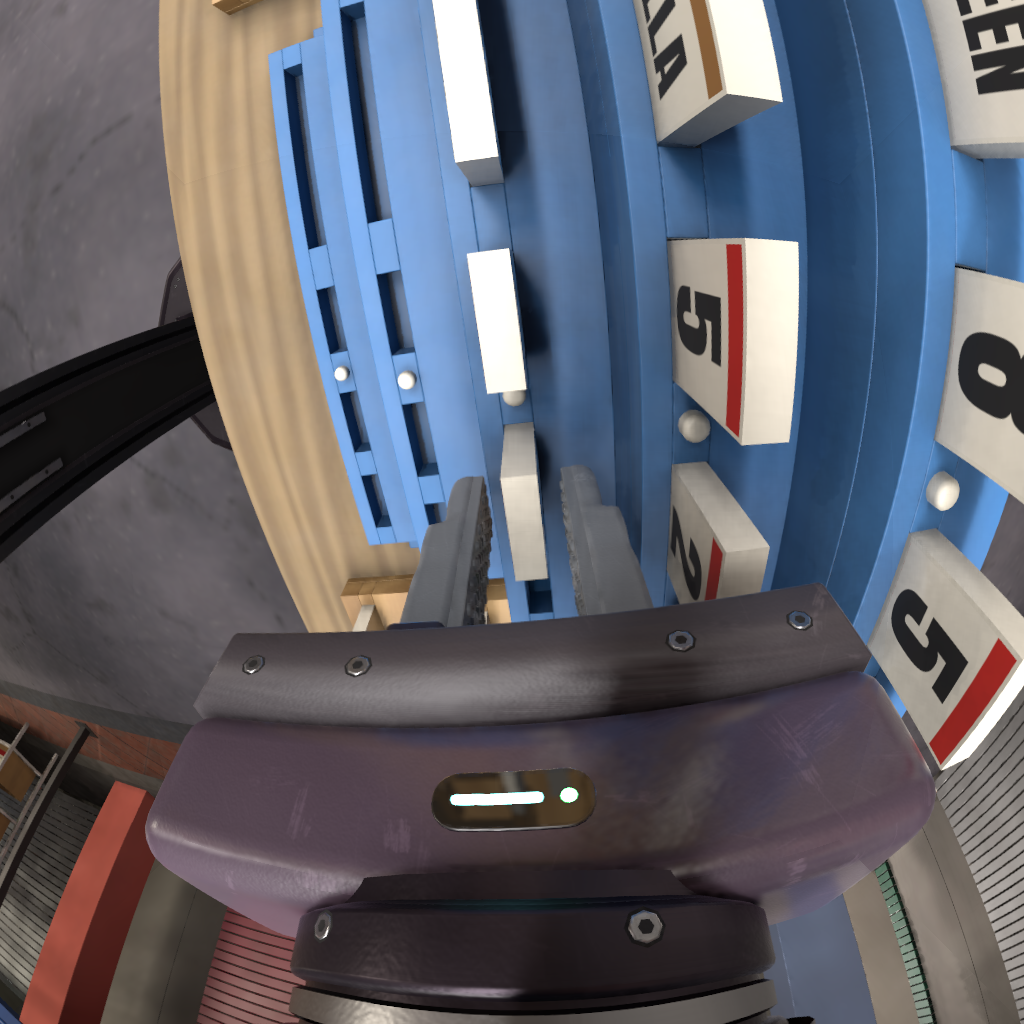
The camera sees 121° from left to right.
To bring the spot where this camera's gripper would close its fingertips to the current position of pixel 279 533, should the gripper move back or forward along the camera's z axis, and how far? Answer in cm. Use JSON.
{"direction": "forward", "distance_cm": 17.5}

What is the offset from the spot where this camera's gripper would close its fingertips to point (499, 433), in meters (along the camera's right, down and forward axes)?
(-0.009, -0.023, 0.008)

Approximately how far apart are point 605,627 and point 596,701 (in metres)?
0.015

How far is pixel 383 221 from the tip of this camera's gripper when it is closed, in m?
0.129

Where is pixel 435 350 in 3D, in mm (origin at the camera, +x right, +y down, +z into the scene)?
(-33, -70, 200)

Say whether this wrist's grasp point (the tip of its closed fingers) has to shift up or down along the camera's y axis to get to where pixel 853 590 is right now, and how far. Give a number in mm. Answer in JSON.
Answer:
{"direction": "down", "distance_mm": 24}

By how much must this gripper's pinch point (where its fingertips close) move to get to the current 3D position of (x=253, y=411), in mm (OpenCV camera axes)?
(-179, -63, 127)

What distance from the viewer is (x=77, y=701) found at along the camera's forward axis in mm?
1975

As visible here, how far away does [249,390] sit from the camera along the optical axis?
283mm

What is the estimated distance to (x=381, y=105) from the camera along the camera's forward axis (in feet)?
0.474

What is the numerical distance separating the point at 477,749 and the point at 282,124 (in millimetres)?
287

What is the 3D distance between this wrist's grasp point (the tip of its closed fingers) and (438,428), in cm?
7.4

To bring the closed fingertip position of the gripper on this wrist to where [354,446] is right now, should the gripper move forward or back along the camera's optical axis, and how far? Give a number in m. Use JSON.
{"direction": "forward", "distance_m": 0.110}

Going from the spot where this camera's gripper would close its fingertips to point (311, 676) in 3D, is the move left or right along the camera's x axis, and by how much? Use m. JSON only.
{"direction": "left", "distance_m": 0.037}

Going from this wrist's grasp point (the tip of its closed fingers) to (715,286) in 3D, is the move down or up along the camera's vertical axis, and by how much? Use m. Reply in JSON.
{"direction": "up", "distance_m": 0.037}

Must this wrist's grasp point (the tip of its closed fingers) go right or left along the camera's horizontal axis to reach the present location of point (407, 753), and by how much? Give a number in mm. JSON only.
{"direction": "left", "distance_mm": 18}

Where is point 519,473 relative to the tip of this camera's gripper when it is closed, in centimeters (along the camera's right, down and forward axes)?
(-0.2, -0.6, -2.9)

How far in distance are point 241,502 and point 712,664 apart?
143.5 centimetres

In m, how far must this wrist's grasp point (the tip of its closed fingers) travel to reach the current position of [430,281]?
0.101

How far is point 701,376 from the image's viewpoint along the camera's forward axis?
0.095 meters
